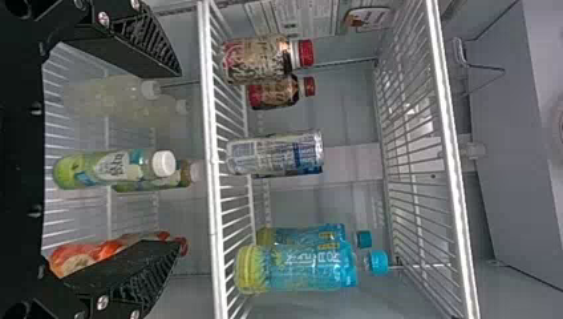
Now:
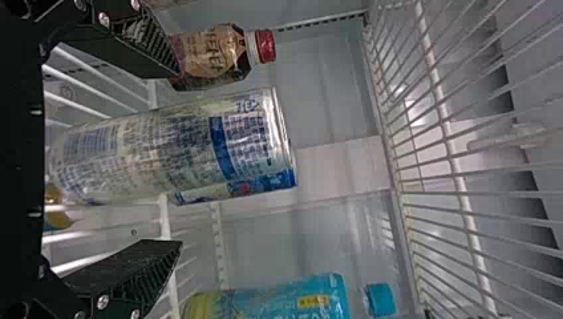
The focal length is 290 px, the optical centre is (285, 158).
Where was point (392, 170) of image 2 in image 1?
[385, 167]
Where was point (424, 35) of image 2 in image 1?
[401, 93]
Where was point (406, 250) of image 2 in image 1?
[389, 219]
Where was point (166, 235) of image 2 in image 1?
[250, 194]
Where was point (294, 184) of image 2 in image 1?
[320, 171]
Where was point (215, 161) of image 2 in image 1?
[293, 160]
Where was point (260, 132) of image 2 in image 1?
[313, 149]
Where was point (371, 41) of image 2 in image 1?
[378, 78]
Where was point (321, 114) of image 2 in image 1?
[341, 125]
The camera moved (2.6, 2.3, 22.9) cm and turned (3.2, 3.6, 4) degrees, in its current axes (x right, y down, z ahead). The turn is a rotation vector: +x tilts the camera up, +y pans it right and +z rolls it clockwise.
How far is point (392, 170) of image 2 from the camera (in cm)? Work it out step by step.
Same point in image 1: (385, 167)
Lens distortion: small
With the camera's turn undone = (385, 167) rotated by (-3.2, -3.6, -4) degrees = (366, 177)
Parallax in x = 366 - 392 = -26 px
Pixels from centre = 366 - 285 = 81 px
Depth = (focal length · move right - pixels from centre · move ahead) / parallax = (290 · 2.6 - 81 · 22.9) / (-26) = (754 - 1854.9) / (-26) = -1100.9 / (-26) = 42.3 cm
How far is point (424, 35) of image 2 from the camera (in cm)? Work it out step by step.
Same point in image 1: (401, 93)
Lens distortion: small
With the camera's turn undone = (401, 93) rotated by (-3.2, -3.6, -4) degrees = (375, 104)
Parallax in y = 104 - 35 = 69 px
Pixels from centre = 104 - 158 = -54 px
Depth = (focal length · move down - pixels from centre · move ahead) / parallax = (290 · 2.3 - (-54) · 22.9) / 69 = (667 - (-1236.6)) / 69 = 1903.6 / 69 = 27.6 cm
